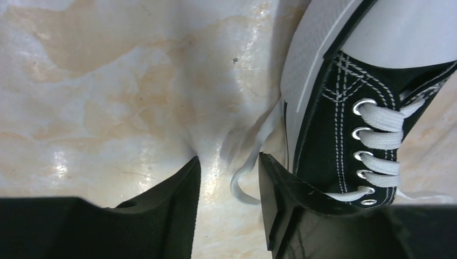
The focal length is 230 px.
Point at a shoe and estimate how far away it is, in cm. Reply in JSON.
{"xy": [362, 83], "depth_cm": 9.8}
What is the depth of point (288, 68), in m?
0.116
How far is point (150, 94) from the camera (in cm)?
11.6
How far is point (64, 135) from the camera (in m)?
0.118
